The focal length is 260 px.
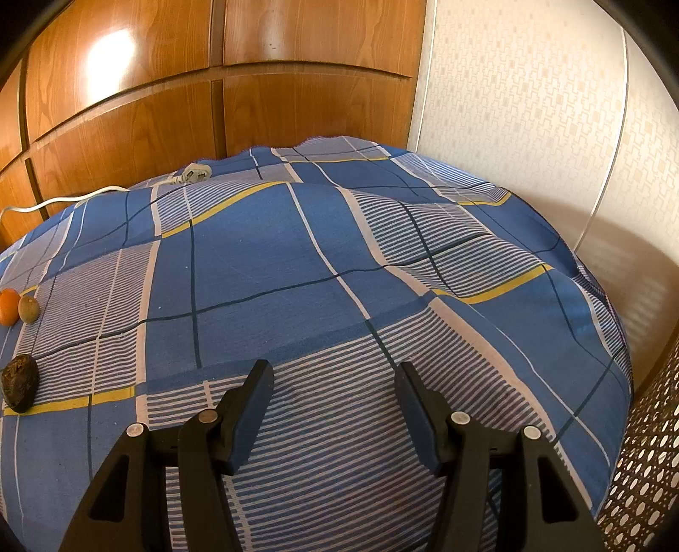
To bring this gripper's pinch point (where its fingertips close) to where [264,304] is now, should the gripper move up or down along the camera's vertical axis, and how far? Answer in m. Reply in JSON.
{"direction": "up", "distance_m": 0.032}

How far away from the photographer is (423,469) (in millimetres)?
88

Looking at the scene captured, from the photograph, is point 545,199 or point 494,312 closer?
point 494,312

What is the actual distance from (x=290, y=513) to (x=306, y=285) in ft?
0.416

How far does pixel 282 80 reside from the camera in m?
0.309

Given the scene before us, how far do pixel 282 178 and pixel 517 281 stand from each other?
0.272 m

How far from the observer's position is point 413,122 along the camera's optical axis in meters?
0.448

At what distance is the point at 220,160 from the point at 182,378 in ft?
1.210

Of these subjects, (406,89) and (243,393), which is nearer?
(243,393)

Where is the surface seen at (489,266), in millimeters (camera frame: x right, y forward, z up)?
(119, 173, 24)

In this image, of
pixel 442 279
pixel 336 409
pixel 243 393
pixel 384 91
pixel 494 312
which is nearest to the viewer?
pixel 243 393

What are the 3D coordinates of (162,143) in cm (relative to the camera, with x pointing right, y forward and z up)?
(-27.2, 29.5, 24.3)

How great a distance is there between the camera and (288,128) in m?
0.377

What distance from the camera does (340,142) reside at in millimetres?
397

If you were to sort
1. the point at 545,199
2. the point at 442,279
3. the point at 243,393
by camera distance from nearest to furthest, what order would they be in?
1. the point at 243,393
2. the point at 442,279
3. the point at 545,199

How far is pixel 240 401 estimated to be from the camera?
0.080 m

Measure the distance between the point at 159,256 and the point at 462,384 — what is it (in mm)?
225

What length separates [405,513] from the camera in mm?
74

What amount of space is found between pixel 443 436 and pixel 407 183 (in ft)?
1.031

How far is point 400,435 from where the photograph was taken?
100mm

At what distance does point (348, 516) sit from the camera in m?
0.073

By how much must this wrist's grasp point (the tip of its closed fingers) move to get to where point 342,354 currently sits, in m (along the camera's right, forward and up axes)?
(0.003, 0.000, 0.007)

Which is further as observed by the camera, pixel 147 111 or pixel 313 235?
pixel 147 111

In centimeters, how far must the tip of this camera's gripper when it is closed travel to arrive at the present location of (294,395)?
2.7

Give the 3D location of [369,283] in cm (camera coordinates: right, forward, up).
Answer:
(2.3, 16.7, 0.9)

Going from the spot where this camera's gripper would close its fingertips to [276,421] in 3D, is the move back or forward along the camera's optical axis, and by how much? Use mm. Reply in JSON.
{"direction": "back", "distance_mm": 28}

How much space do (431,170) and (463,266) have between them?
24.7cm
